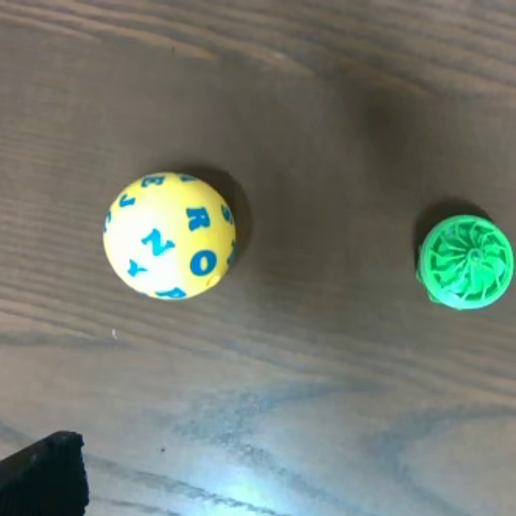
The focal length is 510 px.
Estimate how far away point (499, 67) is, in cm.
31.8
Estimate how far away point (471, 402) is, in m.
0.293
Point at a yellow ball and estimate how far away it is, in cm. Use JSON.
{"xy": [169, 239], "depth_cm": 23.5}
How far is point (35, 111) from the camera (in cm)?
30.6
